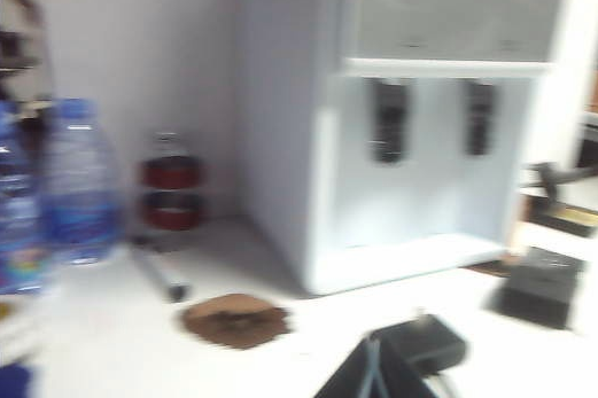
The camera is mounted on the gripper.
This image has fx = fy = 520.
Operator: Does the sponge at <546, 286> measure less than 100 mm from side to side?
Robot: Yep
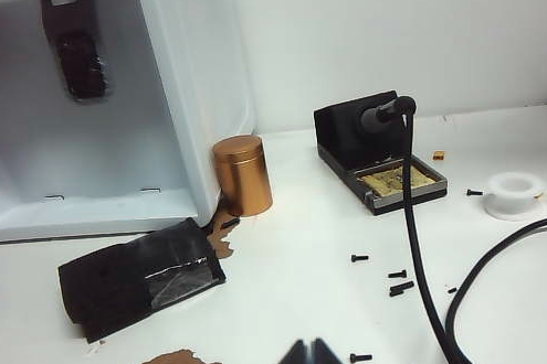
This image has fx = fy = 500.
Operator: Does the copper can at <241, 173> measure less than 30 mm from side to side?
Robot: Nope
